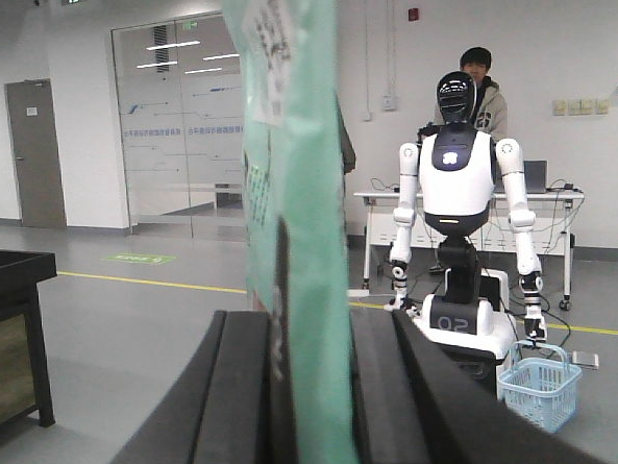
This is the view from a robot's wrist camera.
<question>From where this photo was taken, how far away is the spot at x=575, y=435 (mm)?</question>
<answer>2045</answer>
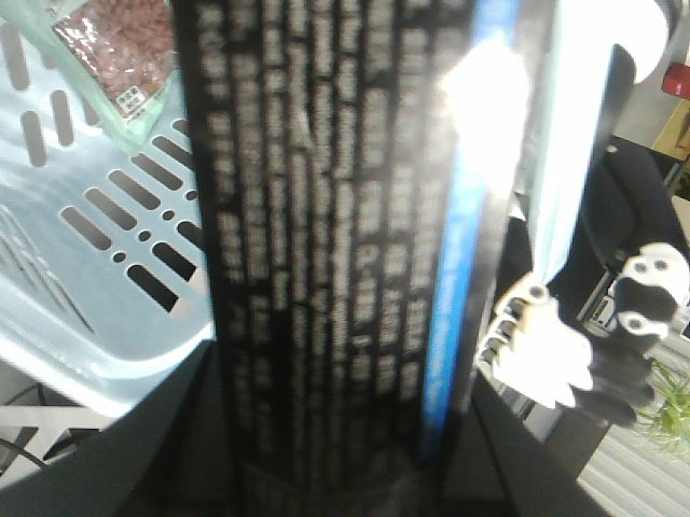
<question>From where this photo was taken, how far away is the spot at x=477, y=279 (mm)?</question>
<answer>65</answer>
